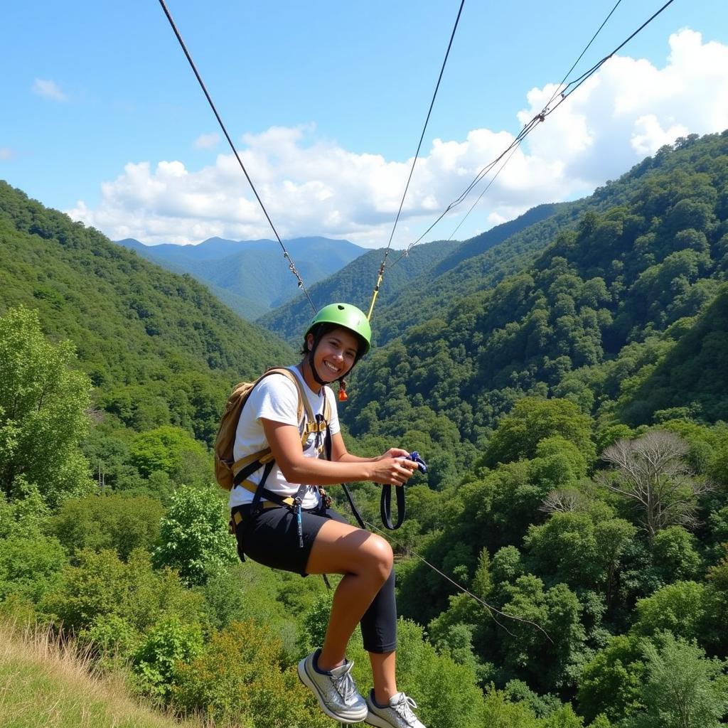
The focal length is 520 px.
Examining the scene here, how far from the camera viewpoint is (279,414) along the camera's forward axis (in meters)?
2.73

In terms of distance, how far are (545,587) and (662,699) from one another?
36.7ft

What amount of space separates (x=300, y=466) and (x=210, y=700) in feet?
40.3

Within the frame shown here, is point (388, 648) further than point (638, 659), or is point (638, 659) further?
point (638, 659)

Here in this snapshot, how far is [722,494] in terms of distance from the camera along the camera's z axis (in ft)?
82.4

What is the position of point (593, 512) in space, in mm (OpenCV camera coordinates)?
(11700, 7564, 26578)

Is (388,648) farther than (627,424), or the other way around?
(627,424)

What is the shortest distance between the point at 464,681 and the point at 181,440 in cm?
4749

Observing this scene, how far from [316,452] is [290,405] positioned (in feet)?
1.92

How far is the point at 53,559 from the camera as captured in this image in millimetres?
17812

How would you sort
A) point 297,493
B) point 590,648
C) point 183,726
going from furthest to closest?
1. point 590,648
2. point 183,726
3. point 297,493

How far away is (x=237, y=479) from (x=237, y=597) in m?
20.1

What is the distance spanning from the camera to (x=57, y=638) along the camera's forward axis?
613cm

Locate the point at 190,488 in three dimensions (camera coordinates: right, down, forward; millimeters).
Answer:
(-7462, 5326, 22359)

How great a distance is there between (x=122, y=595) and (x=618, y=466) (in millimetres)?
26522

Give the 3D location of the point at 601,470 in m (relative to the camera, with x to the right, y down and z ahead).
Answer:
(15.24, 6.86, 33.38)

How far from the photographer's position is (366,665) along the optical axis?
57.8 feet

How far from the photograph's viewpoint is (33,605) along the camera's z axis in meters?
14.6

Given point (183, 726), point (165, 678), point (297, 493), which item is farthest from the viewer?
point (165, 678)

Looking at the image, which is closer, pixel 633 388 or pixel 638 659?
pixel 638 659

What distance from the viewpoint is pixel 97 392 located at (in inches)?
2721

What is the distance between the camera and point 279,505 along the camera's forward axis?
2.95m

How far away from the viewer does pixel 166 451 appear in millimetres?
53625
